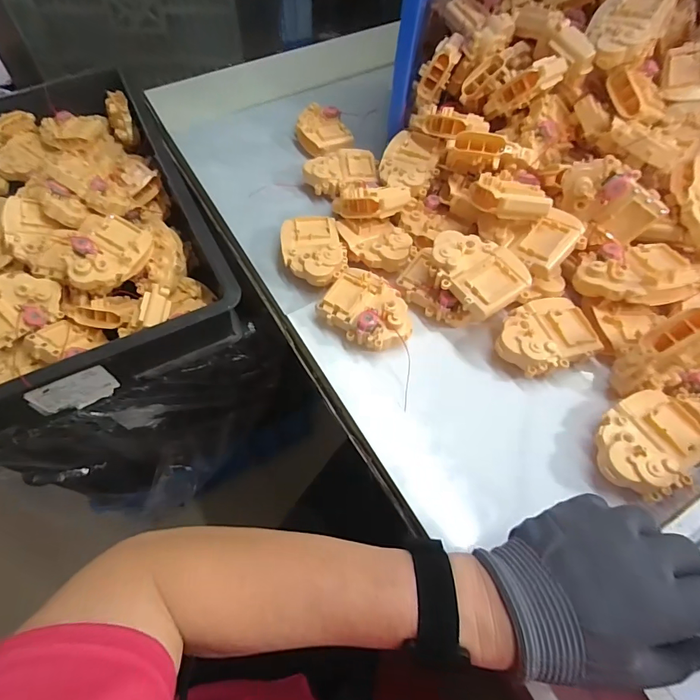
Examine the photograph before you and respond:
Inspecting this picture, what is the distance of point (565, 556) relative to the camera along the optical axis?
25.4 centimetres

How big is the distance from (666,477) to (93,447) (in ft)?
1.997

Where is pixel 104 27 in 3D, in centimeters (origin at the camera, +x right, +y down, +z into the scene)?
(-89.5, -117.7, 140.5)

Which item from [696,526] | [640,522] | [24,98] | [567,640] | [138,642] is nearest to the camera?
[138,642]

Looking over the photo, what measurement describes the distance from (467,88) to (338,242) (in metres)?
0.271

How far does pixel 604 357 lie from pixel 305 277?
324 millimetres

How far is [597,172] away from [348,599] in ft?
1.452

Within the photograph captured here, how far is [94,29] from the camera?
4.597ft

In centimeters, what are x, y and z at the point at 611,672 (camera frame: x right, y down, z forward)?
(13.2, 16.3, 23.4)

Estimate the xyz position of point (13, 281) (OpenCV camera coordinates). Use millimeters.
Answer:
(-375, -77, 436)

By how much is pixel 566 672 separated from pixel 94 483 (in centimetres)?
76.4

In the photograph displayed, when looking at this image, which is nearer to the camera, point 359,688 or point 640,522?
point 640,522

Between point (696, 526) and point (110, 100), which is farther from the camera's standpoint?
point (110, 100)

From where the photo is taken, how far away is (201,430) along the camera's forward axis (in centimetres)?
72.6

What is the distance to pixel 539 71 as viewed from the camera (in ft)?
1.493

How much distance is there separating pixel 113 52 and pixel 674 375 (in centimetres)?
195.5

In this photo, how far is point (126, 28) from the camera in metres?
1.413

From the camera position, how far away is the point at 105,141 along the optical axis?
2.127ft

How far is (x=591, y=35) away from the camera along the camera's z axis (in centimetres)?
47.7

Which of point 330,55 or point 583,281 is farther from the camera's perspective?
point 330,55

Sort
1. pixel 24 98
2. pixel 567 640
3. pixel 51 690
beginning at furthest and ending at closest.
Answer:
1. pixel 24 98
2. pixel 567 640
3. pixel 51 690

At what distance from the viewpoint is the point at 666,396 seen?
41.7cm

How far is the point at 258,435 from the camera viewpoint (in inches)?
39.78
